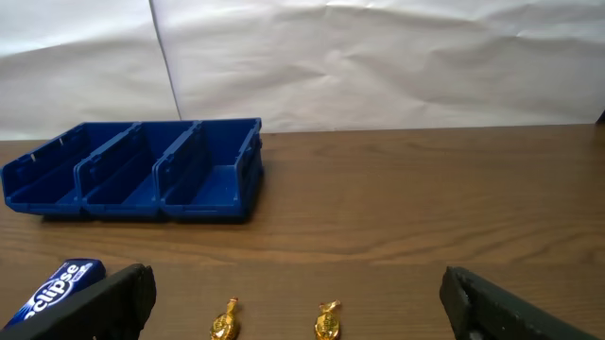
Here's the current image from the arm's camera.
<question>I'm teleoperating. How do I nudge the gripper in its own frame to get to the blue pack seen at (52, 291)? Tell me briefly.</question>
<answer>Shift 22.5 cm left, 15.0 cm down and 11.4 cm forward.</answer>
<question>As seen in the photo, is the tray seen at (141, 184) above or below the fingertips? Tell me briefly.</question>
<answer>The tray seen at (141, 184) appears above the fingertips in the photo.</answer>
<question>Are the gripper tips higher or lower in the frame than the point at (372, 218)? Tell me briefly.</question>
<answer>The gripper tips are lower in the frame.</answer>
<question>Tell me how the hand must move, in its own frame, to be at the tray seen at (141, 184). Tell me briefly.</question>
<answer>Shift 24.9 cm left, 16.4 cm down and 32.7 cm forward.</answer>
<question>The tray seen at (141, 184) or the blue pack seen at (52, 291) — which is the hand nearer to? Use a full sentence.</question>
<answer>From the fingertips, the nearer of the tray seen at (141, 184) and the blue pack seen at (52, 291) is the blue pack.</answer>
